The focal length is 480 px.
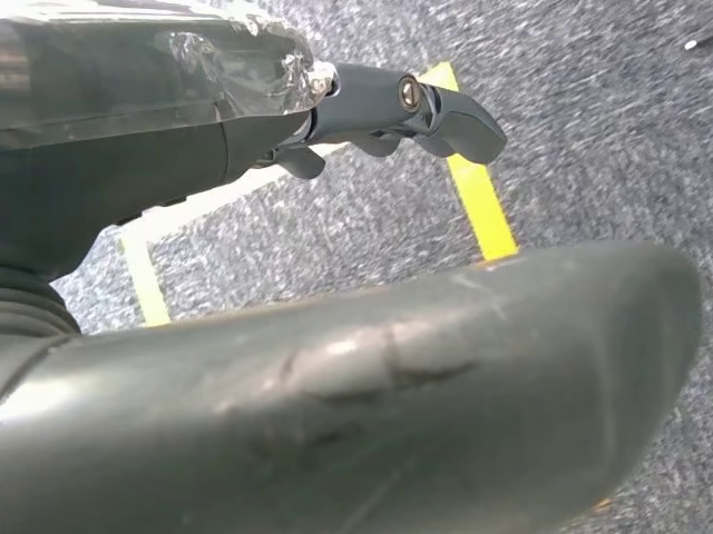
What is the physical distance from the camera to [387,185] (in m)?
0.481

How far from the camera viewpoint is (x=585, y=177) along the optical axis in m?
0.424

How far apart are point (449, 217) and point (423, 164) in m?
0.058

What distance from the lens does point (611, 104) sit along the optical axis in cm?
41.3

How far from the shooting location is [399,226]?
0.481 meters

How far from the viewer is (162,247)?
57.6 cm

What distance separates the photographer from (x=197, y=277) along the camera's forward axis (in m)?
0.564

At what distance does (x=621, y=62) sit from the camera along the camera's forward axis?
0.407 m

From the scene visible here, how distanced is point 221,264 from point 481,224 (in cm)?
29.0

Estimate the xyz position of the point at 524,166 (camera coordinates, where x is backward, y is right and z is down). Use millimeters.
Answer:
(-440, 155, -93)

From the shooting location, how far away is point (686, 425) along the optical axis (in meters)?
0.412

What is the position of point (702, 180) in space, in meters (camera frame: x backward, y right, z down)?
(-0.396, 0.294, -0.074)

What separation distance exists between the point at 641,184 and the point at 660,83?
0.280ft

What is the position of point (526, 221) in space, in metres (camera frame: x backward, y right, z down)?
(-0.443, 0.158, -0.042)

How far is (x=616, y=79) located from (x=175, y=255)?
1.606ft

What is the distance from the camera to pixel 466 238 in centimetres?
46.0

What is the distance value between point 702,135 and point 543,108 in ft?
0.435
